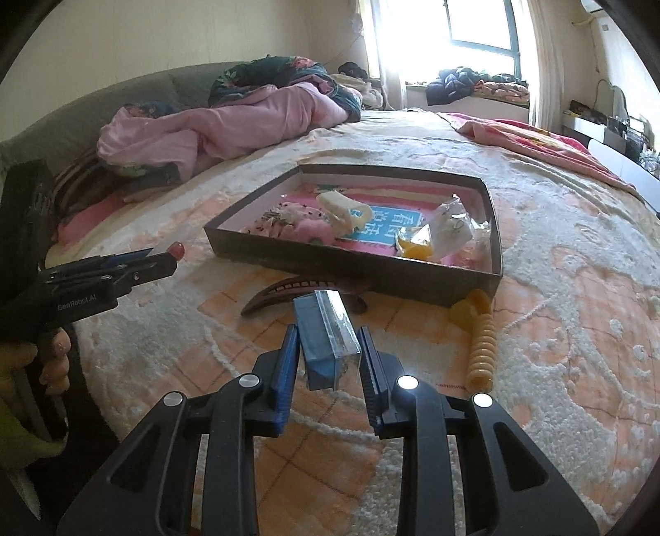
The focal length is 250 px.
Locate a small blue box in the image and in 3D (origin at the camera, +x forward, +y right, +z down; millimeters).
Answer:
(319, 346), at (101, -4, 32)

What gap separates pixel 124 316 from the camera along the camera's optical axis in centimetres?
21.0

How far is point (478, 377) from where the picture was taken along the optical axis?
4.45 inches

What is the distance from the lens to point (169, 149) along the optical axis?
23.77 inches

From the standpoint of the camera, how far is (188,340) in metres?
0.180

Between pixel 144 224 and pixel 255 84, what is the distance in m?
1.066

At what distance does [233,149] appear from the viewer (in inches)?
28.45

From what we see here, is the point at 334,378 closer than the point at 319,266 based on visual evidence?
Yes

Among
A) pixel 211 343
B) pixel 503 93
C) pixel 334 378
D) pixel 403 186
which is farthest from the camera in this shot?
pixel 503 93

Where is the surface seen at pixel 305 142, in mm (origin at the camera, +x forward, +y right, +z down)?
(721, -74, -392)

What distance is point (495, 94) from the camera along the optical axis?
172.8 cm

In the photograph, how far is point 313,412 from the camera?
0.128m

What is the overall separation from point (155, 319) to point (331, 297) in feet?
0.619

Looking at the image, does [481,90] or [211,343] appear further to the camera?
[481,90]

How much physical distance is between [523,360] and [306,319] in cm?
14.8

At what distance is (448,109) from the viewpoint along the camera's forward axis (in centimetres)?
205.6

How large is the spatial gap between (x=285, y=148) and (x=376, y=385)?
29.65 inches

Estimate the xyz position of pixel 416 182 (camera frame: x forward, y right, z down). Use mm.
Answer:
(347, 129, -127)
